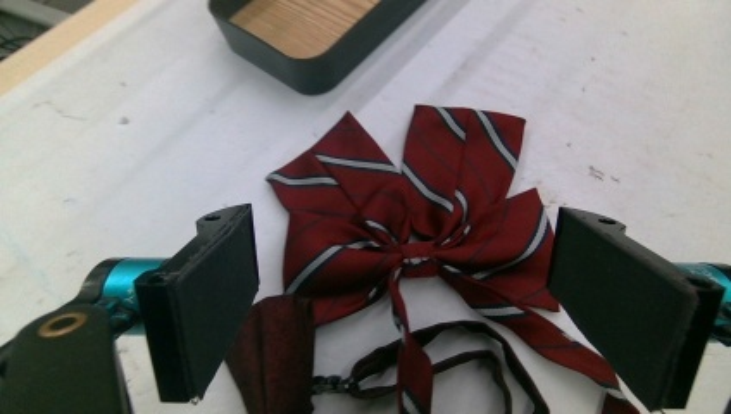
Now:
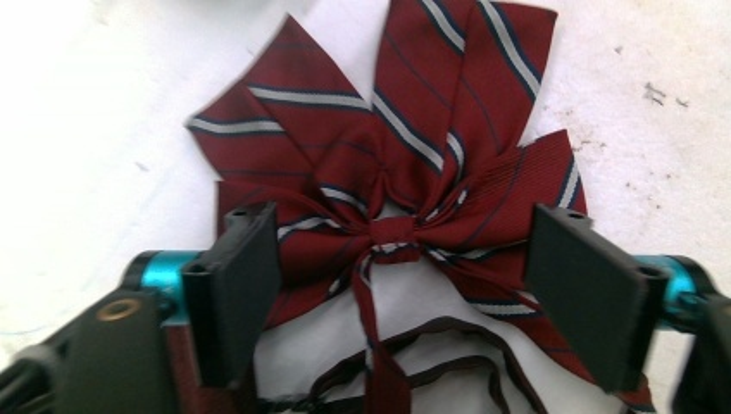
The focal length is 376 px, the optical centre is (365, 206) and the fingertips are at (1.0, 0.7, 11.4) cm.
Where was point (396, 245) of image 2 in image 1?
[421, 259]
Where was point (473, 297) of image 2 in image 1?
[475, 303]
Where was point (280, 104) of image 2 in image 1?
[337, 166]
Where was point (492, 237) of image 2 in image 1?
[490, 258]
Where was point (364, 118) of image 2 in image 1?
[396, 178]
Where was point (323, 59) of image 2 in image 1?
[368, 140]
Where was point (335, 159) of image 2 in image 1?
[375, 204]
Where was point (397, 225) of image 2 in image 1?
[420, 246]
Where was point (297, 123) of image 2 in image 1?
[348, 179]
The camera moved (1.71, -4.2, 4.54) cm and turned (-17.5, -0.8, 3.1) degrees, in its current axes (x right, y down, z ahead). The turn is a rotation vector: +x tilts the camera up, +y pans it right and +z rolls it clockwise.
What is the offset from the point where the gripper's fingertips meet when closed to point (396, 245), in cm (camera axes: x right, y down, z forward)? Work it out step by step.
Match in image 1: (421, 259)
Lens distortion: small
With the camera's turn undone = (421, 259) rotated by (17.5, 0.8, -3.1) degrees = (426, 140)
Shift in y = 140 - 245 = -105 px
Pixels from centre = 140 - 206 = -66 px
Depth = (focal length * move down - pixels from centre * move ahead) / shift = (376 * (-4.2) - (-66) * 4.54) / (-105) = (-1579.2 - (-299.64)) / (-105) = -1279.56 / (-105) = 12.2 cm
Right of the camera = (x - centre x) * depth / focal length = (396 - 365) * 12.2 / 376 = 1.0 cm
Down from the camera = (y - centre y) * depth / focal length = (245 - 206) * 12.2 / 376 = 1.3 cm
From the fingertips = (right, down, depth) - fingertips = (1.0, 1.3, 12.2) - (1.0, 0.7, 11.4) = (0.0, 0.6, 0.8) cm
Is that point where the fingertips would close? maybe
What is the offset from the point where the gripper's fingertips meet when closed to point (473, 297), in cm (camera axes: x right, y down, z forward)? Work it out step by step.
Match in image 1: (475, 303)
Lens distortion: small
With the camera's turn undone = (475, 303) rotated by (17.5, 0.8, -3.1) degrees = (479, 180)
Shift in y = 180 - 297 = -117 px
Pixels from centre = 180 - 206 = -26 px
Depth = (focal length * move down - pixels from centre * move ahead) / shift = (376 * (-4.2) - (-26) * 4.54) / (-117) = (-1579.2 - (-118.04)) / (-117) = -1461.16 / (-117) = 12.5 cm
Right of the camera = (x - centre x) * depth / focal length = (473 - 365) * 12.5 / 376 = 3.6 cm
Down from the camera = (y - centre y) * depth / focal length = (297 - 206) * 12.5 / 376 = 3.0 cm
From the fingertips = (right, down, depth) - fingertips = (3.6, 3.0, 12.5) - (1.0, 0.7, 11.4) = (2.6, 2.3, 1.1) cm
Is that point where the fingertips would close? no
